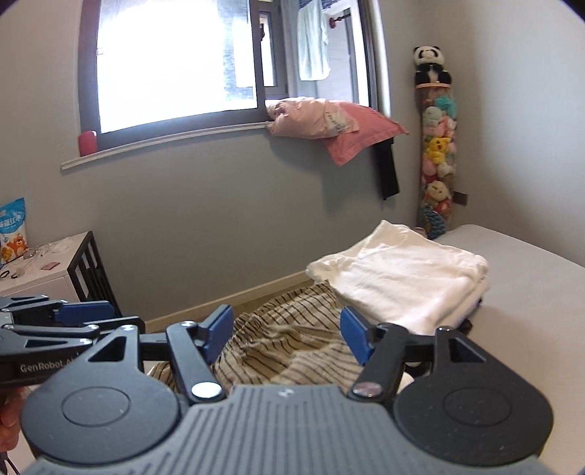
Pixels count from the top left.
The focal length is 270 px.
### What's the range from the camera to the point at 274,142? Tell me briefly.
Somewhere near 1252 mm.

### Which one is closer up, the point at 138,104 or the point at 378,183? Tell me briefly.
It looks like the point at 138,104 is nearer.

### Which is nearer in depth, the point at 150,327 or the point at 171,352? Tell me briefly.
The point at 171,352, I think.

### Tell me the distance from the viewpoint to the point at 306,350. Tell me briefly.
Roughly 300 mm from the viewpoint.

